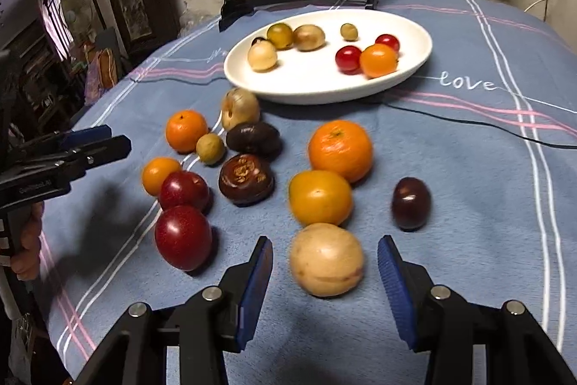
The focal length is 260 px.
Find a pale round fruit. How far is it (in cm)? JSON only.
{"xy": [326, 256], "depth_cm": 12.1}
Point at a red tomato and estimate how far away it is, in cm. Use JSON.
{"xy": [348, 55], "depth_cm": 26.2}
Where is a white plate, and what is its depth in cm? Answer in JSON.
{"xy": [303, 78], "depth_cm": 28.7}
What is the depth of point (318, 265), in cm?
12.1
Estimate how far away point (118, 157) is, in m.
0.155
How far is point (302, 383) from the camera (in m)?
0.107
